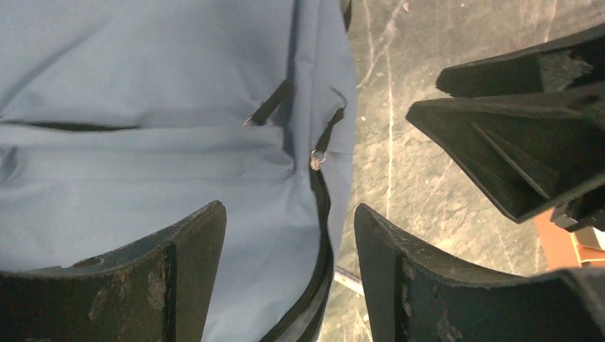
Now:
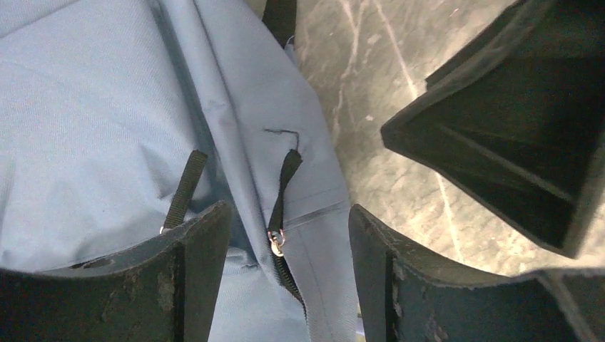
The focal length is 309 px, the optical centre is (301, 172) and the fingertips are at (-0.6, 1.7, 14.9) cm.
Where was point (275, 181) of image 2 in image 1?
[324, 122]
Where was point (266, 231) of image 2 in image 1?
[310, 151]
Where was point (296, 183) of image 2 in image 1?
[336, 130]
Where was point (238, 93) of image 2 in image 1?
[321, 60]
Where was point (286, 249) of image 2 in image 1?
[323, 166]
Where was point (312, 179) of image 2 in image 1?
[344, 133]
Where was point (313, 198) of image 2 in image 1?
[341, 144]
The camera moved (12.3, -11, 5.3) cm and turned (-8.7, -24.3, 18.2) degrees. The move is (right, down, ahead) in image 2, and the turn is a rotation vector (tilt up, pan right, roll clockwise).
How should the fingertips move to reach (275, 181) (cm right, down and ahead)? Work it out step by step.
Same point in image 1: (324, 122)
Lens distortion: small
Without the rotation = (324, 122) rotated by (8.7, 24.3, -18.2) degrees = (442, 34)
Shift in x = 442 - 275 = 167 px
Pixels from centre = 442 - 301 = 141 px
Depth = (focal length × move right - pixels from centre × move ahead) / shift = (309 × 12.3 - 141 × 5.3) / 167 = (3800.7 - 747.3) / 167 = 3053.4 / 167 = 18.3 cm
Right of the camera = (x - centre x) × depth / focal length = (275 - 301) × 18.3 / 309 = -1.5 cm
Down from the camera = (y - centre y) × depth / focal length = (181 - 172) × 18.3 / 309 = 0.5 cm
From the fingertips = (right, down, depth) - fingertips = (-1.5, 0.5, 18.3) - (-0.6, 1.7, 14.9) = (-0.9, -1.2, 3.4) cm
Between the fingers? no
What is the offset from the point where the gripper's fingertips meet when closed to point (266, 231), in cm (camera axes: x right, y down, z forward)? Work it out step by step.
Same point in image 1: (310, 151)
Lens distortion: small
Without the rotation = (310, 151) rotated by (8.7, 24.3, -18.2) degrees = (435, 73)
Shift in x = 435 - 266 = 169 px
Pixels from centre = 435 - 301 = 134 px
Depth = (focal length × move right - pixels from centre × move ahead) / shift = (309 × 12.3 - 134 × 5.3) / 169 = (3800.7 - 710.2) / 169 = 3090.5 / 169 = 18.3 cm
Right of the camera = (x - centre x) × depth / focal length = (266 - 301) × 18.3 / 309 = -2.1 cm
Down from the camera = (y - centre y) × depth / focal length = (231 - 172) × 18.3 / 309 = 3.5 cm
From the fingertips = (right, down, depth) - fingertips = (-2.1, 3.5, 18.3) - (-0.6, 1.7, 14.9) = (-1.5, 1.8, 3.4) cm
Between the fingers? no
